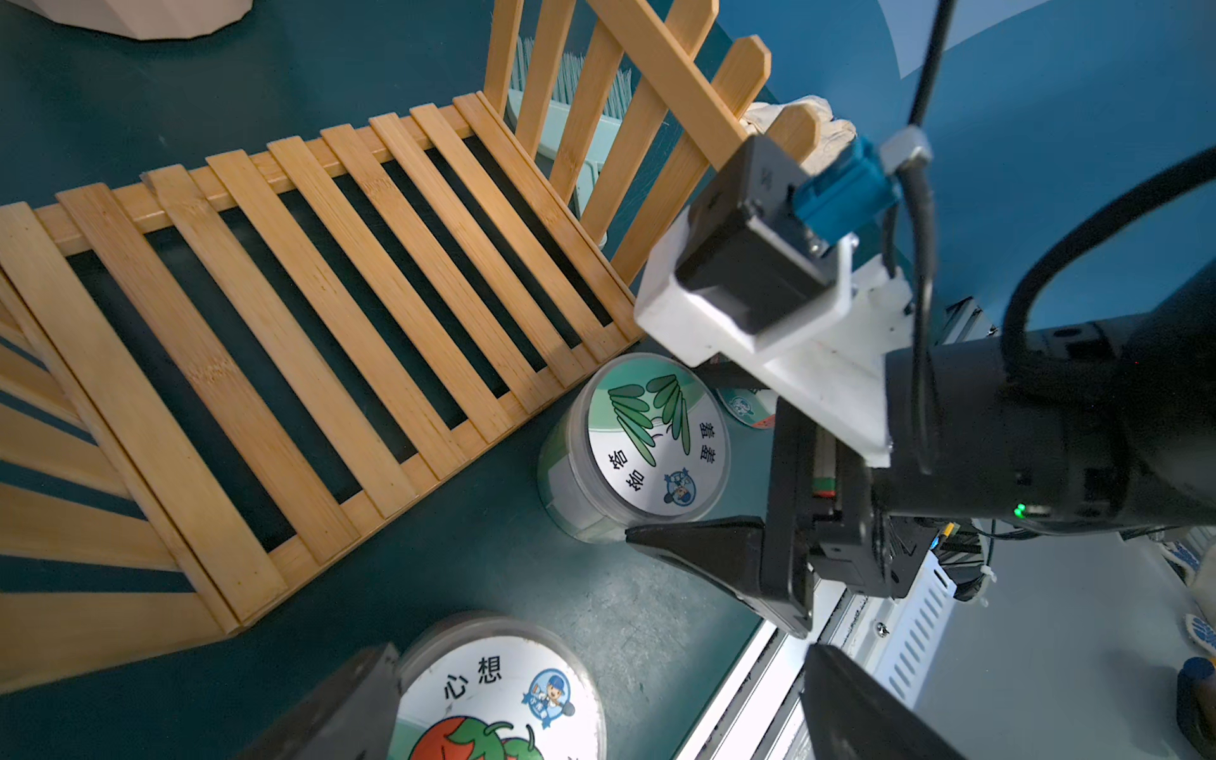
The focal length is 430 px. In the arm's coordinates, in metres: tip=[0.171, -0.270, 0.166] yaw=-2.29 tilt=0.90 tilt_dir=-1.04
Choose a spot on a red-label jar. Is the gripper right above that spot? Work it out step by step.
Red-label jar: pixel (501, 698)
Going straight down, the gripper lands at: (527, 630)
Gap right in the image ≈ -0.008 m
Gap up in the image ≈ -0.019 m
Image right, in the arm's axes = (cos(yaw), sin(yaw)) = (cos(-2.29), sin(-2.29)) = (-0.659, -0.752)
Image up, in the arm's axes = (-sin(yaw), cos(yaw)) = (0.752, -0.659)
Move = gap right · image right + gap up · image up = -0.008 · (-0.659, -0.752) + (-0.019) · (0.752, -0.659) = (-0.009, 0.019) m
Goal = tip + move = (0.171, -0.270) + (-0.009, 0.019) = (0.162, -0.251) m
Distance to move = √((-0.009)² + 0.019²) = 0.021 m
Lined up (within 0.02 m)? 0.021 ≥ 0.02, so no
